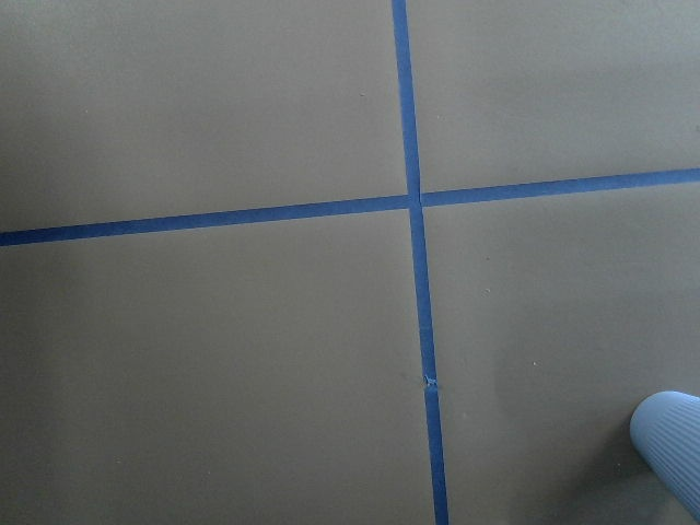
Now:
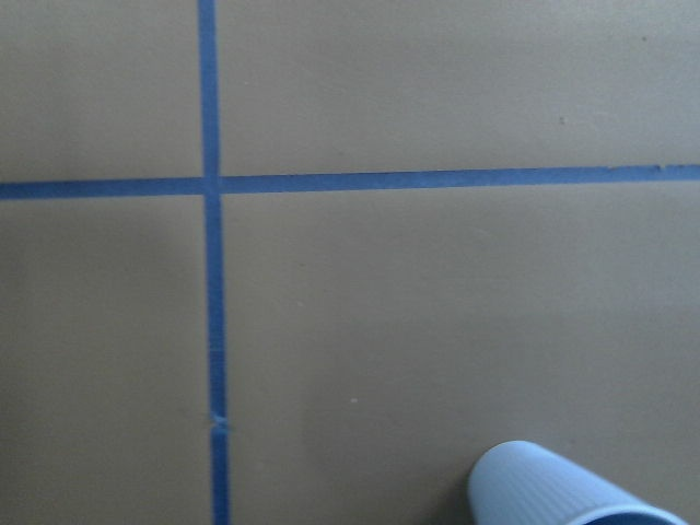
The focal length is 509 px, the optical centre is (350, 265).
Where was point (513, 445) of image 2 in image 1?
[665, 395]
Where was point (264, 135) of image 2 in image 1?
[454, 158]
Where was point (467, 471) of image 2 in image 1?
[628, 417]
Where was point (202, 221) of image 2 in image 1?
[410, 229]
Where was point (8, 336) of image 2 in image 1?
[270, 325]
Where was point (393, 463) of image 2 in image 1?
[567, 411]
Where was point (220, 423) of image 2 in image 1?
[432, 384]
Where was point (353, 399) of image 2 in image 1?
[534, 363]
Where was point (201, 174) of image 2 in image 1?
[407, 192]
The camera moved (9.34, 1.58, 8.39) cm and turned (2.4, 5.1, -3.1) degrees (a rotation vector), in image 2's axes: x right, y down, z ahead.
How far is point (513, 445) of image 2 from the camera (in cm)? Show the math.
Same point in image 1: (665, 395)
Lens distortion: small
With the camera's turn undone = (665, 395) rotated by (-2.4, -5.1, 3.1) degrees = (601, 426)
Disparity in x = 601 - 513 = 88 px
Pixels from centre = 601 - 350 = 251 px
Depth = (focal length * move right - pixels from centre * move ahead) / disparity = (509 * 9.34 - 251 * 8.39) / 88 = (4754.06 - 2105.89) / 88 = 2648.17 / 88 = 30.1 cm
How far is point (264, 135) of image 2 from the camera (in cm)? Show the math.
Same point in image 1: (454, 158)
Lens distortion: small
With the camera's turn undone = (454, 158) rotated by (-2.4, -5.1, 3.1) degrees = (412, 186)
Disparity in x = 412 - 264 = 148 px
Pixels from centre = 412 - 350 = 62 px
Depth = (focal length * move right - pixels from centre * move ahead) / disparity = (509 * 9.34 - 62 * 8.39) / 148 = (4754.06 - 520.18) / 148 = 4233.88 / 148 = 28.6 cm
